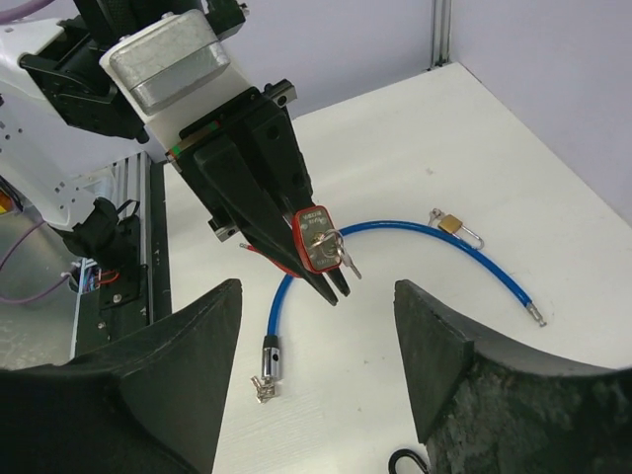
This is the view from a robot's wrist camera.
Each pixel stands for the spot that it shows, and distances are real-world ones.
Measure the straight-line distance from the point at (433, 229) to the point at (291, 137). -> 44.6 centimeters
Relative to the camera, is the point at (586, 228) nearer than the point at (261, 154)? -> no
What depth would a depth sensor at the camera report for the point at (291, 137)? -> 21.3 centimeters
